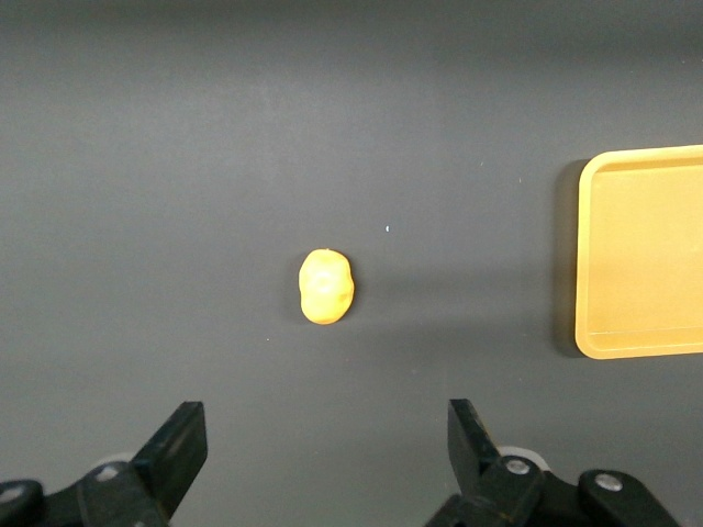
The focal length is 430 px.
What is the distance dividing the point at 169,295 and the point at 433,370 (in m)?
0.373

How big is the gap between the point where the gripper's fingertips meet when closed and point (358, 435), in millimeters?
480

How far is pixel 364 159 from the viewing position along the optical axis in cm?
53.4

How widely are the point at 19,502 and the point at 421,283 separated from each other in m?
0.500

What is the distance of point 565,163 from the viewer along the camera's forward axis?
1.747ft

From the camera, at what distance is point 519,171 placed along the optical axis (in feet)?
1.756

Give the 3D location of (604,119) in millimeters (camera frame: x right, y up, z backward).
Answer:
(309, 185, -522)

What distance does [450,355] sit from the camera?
23.05 inches

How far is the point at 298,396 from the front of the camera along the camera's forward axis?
59.9cm

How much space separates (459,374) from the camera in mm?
591

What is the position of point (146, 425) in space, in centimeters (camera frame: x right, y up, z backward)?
(-30.0, -22.6, -60.8)

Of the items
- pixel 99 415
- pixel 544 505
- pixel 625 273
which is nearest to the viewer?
pixel 544 505

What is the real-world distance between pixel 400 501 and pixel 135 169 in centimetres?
59.3

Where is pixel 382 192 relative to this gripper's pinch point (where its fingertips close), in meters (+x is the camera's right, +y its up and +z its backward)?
(0.046, 0.158, -0.378)

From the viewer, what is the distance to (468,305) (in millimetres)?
571

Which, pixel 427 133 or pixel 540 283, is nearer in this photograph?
pixel 427 133

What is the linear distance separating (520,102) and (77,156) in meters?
0.557

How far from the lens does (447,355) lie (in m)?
0.585

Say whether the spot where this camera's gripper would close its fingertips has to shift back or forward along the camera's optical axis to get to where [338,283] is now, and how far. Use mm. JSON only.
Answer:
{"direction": "forward", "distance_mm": 352}

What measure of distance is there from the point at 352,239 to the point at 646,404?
1.570 feet

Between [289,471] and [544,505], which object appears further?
[289,471]

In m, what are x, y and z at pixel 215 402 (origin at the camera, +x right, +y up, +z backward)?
(-0.197, -0.190, -0.600)

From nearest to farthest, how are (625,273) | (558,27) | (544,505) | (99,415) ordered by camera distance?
1. (544,505)
2. (558,27)
3. (625,273)
4. (99,415)

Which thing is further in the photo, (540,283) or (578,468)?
(578,468)

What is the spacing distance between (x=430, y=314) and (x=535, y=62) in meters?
0.339

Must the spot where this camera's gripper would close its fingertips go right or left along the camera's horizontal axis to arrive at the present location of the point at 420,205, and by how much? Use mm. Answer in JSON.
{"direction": "right", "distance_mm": 94}

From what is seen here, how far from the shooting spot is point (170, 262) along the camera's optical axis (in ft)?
1.839
